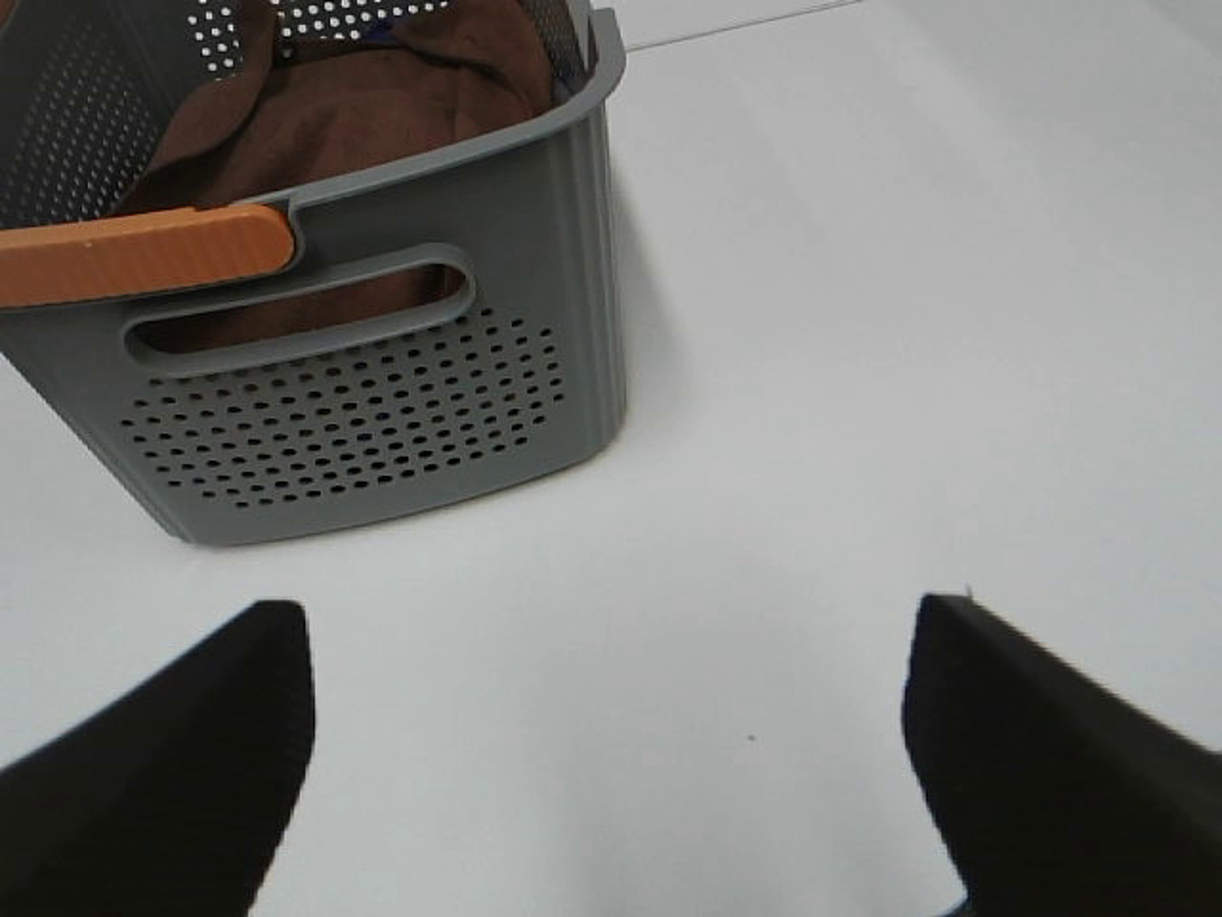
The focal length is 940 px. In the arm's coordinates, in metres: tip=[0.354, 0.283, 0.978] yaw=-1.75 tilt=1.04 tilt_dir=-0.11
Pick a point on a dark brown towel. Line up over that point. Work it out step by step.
Dark brown towel: at (363, 115)
Spot straight below the gripper: below the image
Error right in the image ≈ -0.128 m
Error up in the image ≈ 0.340 m
Image right, in the arm's axes = (cos(yaw), sin(yaw)) = (cos(-1.75), sin(-1.75)) = (-0.178, -0.984)
Image up, in the arm's axes = (-sin(yaw), cos(yaw)) = (0.984, -0.178)
Move = error right · image right + error up · image up = -0.128 · (-0.178, -0.984) + 0.340 · (0.984, -0.178) = (0.357, 0.065) m
Target = tip + move = (0.354, 0.283) + (0.357, 0.065) = (0.711, 0.348) m
Distance to move = √(0.357² + 0.065²) = 0.363 m
Already lined up (within 0.02 m)? 0.363 ≥ 0.02, so no
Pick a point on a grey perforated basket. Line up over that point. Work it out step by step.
Grey perforated basket: at (382, 411)
Spot straight below the gripper: below the image
Error right in the image ≈ -0.105 m
Error up in the image ≈ 0.185 m
Image right, in the arm's axes = (cos(yaw), sin(yaw)) = (cos(-1.75), sin(-1.75)) = (-0.178, -0.984)
Image up, in the arm's axes = (-sin(yaw), cos(yaw)) = (0.984, -0.178)
Move = error right · image right + error up · image up = -0.105 · (-0.178, -0.984) + 0.185 · (0.984, -0.178) = (0.201, 0.070) m
Target = tip + move = (0.354, 0.283) + (0.201, 0.070) = (0.555, 0.353) m
Distance to move = √(0.201² + 0.070²) = 0.213 m
Already lined up (within 0.02 m)? 0.213 ≥ 0.02, so no
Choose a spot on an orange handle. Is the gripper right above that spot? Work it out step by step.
Orange handle: at (144, 253)
Spot straight below the gripper: below the image
Error right in the image ≈ -0.146 m
Error up in the image ≈ 0.167 m
Image right, in the arm's axes = (cos(yaw), sin(yaw)) = (cos(-1.75), sin(-1.75)) = (-0.178, -0.984)
Image up, in the arm's axes = (-sin(yaw), cos(yaw)) = (0.984, -0.178)
Move = error right · image right + error up · image up = -0.146 · (-0.178, -0.984) + 0.167 · (0.984, -0.178) = (0.190, 0.114) m
Target = tip + move = (0.354, 0.283) + (0.190, 0.114) = (0.544, 0.397) m
Distance to move = √(0.190² + 0.114²) = 0.222 m
Lined up (within 0.02 m)? 0.222 ≥ 0.02, so no
